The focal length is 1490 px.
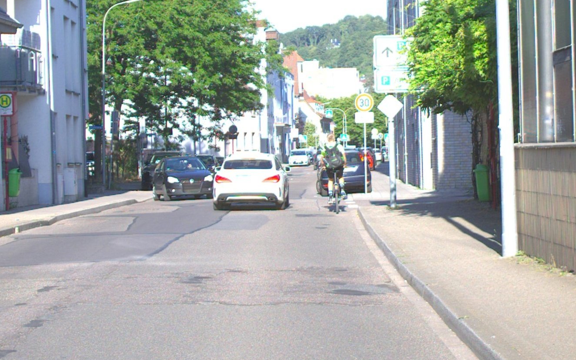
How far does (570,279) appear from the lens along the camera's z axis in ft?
50.0

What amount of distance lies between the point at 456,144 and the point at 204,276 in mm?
28517

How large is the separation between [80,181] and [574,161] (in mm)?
32154

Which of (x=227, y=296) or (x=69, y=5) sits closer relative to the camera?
(x=227, y=296)

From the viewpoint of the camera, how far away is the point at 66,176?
43.8 meters

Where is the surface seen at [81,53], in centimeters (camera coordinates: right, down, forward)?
(-672, -410, 4860)

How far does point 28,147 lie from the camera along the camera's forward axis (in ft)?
135

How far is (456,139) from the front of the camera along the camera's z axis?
46114 mm

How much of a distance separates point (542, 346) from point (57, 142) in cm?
3383

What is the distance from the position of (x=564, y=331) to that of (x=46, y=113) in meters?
33.4

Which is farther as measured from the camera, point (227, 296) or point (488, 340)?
point (227, 296)

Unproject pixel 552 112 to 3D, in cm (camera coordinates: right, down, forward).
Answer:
(308, -78, 1739)

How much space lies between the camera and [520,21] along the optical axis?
22.0 meters

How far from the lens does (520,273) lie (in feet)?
54.1

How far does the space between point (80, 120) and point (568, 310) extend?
36.9 m

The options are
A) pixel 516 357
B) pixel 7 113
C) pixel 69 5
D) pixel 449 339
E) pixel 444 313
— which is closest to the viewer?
pixel 516 357

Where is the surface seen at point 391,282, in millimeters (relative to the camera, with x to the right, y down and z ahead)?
(1237, 1207, 17762)

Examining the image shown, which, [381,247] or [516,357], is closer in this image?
[516,357]

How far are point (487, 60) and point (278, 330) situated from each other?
10.4 meters

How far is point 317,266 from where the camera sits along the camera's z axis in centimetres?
1989

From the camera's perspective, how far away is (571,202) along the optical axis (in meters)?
15.7

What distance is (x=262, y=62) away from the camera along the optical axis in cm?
7906

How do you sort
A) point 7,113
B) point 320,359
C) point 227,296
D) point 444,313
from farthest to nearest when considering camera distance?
1. point 7,113
2. point 227,296
3. point 444,313
4. point 320,359
